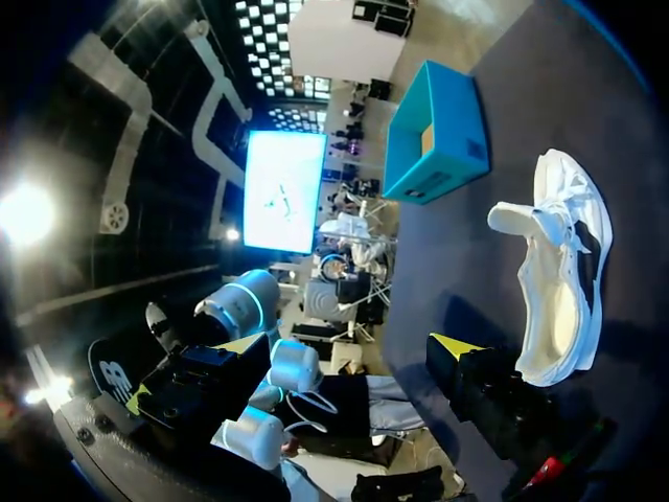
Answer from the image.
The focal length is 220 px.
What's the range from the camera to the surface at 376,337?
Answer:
11.7 feet
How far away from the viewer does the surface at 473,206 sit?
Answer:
1.4 feet
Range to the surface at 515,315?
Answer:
0.9 feet
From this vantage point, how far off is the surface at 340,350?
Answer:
14.1 feet
